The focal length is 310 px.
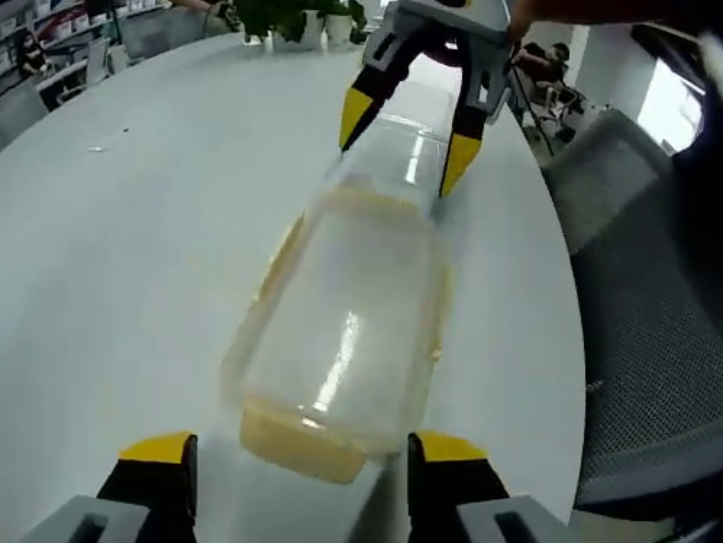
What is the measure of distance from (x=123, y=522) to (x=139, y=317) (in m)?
0.158

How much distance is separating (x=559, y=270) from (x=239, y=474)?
0.302 meters

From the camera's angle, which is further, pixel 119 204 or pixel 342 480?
pixel 119 204

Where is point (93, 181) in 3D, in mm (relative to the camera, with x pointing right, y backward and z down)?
(-302, -243, -114)

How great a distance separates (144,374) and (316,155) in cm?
25.2

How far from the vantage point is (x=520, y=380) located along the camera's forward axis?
175 mm

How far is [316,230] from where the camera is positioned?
22.7cm

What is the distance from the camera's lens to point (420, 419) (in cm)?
15.2

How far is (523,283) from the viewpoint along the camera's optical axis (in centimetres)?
23.0

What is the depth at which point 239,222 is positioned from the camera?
0.223 m

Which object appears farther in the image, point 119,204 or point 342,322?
point 119,204

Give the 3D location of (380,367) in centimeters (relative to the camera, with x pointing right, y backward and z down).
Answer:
(1.1, -16.8, 5.4)

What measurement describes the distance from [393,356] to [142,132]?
428 millimetres

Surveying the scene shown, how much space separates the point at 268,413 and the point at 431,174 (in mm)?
269

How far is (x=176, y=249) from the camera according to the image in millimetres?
198

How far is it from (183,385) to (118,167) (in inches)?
11.48

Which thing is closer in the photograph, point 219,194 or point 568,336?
point 568,336

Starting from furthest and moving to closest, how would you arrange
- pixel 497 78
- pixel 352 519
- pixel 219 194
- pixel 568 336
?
1. pixel 219 194
2. pixel 568 336
3. pixel 497 78
4. pixel 352 519

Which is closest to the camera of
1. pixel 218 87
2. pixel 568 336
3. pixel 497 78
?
pixel 497 78

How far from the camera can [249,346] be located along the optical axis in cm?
16.3

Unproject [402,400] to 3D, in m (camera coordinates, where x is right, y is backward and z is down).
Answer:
(0.024, -0.157, 0.070)

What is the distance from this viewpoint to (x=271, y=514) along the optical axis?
108 mm

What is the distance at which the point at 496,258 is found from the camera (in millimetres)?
242
